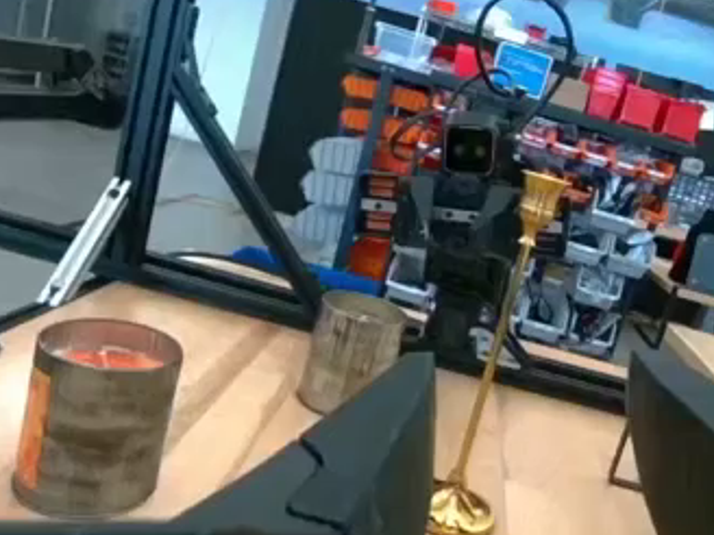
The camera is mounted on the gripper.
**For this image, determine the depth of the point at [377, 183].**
about 2.788 m

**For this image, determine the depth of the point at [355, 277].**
about 2.726 m

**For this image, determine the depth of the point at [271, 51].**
about 4.978 m

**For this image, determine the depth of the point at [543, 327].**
about 2.476 m

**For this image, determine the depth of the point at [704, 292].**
about 2.318 m

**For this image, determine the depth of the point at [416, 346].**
about 0.768 m

